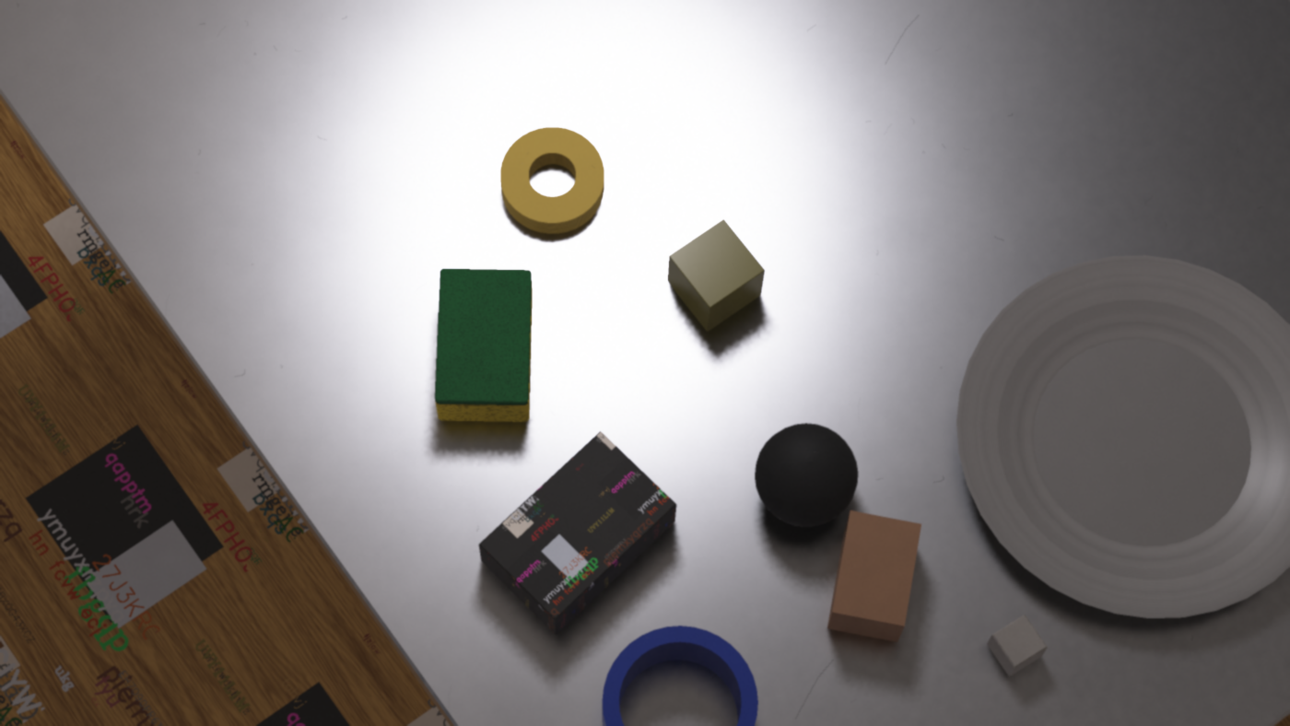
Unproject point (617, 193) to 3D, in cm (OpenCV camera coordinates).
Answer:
(-1.9, -11.5, 184.6)

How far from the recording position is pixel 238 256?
71.90 inches

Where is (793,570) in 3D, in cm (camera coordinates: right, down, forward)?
(9.7, 13.5, 175.8)

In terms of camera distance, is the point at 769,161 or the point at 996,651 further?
the point at 769,161

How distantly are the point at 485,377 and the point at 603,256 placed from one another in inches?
5.25

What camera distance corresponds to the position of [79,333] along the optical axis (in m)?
2.53

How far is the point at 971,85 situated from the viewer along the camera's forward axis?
1878 millimetres

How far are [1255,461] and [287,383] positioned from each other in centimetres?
64.1

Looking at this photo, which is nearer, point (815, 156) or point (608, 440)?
point (608, 440)

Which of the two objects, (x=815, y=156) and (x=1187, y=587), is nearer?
(x=1187, y=587)

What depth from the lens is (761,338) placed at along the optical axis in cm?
181.2

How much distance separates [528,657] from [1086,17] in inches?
23.59

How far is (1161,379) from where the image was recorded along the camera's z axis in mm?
1803

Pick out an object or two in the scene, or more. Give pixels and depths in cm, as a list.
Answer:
- ball (806, 474): 171.2 cm
- block (874, 576): 171.5 cm

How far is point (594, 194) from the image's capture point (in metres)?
1.82

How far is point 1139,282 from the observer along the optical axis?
181.2 centimetres

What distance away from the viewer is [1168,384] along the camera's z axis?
180.2cm

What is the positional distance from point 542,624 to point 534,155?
0.32m
